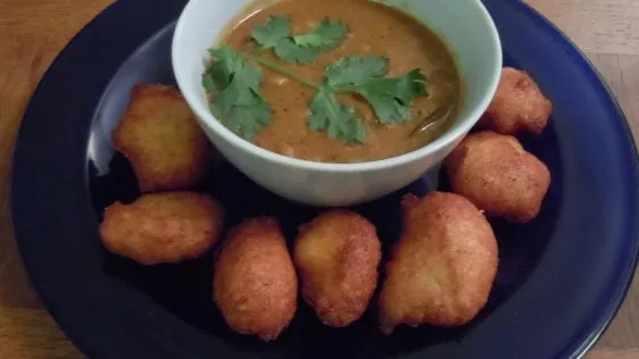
Q1. Is the browned fritter located at [439, 264] nearer than 60 cm to the camera or not?
A1. Yes.

Q2. How far is the browned fritter located at [439, 264] away from the herb garnish located at [325, 105]?
A2. Around 7.6 cm.

Q3. How far into the scene is the cilantro leaf located at [378, 85], counting from the camera?
A3. Around 47.3 cm.

Q4. What is the Euclidean distance between the surface at [263, 84] and the cilantro leaf located at [378, 85]?
A4. Around 4.6 cm.

Q5. Can you estimate how far the surface at [212, 60] is from the surface at [72, 18]?
A5. Around 11.9 cm.

Q6. Is the herb garnish located at [325, 105] out past 80 cm from the camera?
A6. No.

